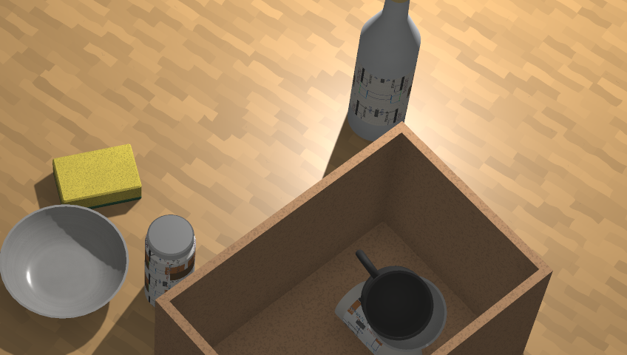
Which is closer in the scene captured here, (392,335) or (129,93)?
(392,335)

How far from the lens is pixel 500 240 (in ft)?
8.216

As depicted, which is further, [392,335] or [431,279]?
[431,279]

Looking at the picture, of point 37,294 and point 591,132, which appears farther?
point 591,132

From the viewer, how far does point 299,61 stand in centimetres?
285.2

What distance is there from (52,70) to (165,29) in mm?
165

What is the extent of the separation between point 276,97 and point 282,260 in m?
0.319

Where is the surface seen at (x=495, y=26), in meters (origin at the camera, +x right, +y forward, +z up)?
(0.248, 2.905, 0.206)

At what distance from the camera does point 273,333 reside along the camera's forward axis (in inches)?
104.05

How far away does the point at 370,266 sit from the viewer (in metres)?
2.492

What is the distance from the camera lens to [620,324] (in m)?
2.688

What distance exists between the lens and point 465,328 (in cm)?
242.2

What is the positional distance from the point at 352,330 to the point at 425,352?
97 mm

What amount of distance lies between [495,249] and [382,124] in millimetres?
307

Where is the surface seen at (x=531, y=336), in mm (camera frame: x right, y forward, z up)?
(272, 2670, -199)

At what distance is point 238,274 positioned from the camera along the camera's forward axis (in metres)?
2.507

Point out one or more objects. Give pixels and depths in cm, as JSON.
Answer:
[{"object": "bowl", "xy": [63, 261], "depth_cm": 267.1}, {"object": "mug", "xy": [395, 300], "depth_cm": 257.5}]

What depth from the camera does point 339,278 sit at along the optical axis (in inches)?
105.85
